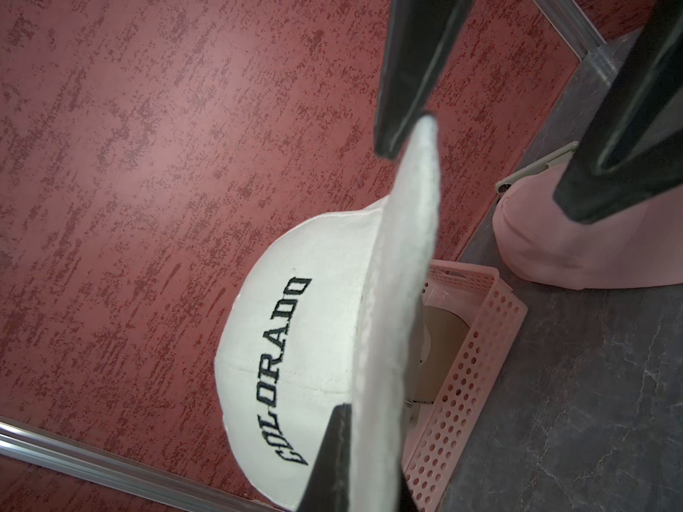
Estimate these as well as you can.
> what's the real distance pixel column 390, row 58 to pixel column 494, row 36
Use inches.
28.2 in.
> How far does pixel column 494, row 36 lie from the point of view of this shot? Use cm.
57.3 cm.
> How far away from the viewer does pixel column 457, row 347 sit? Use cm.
45.8 cm.
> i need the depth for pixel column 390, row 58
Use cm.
5.5 cm.
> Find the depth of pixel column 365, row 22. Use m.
0.525 m.
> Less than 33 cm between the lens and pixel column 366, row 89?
No.
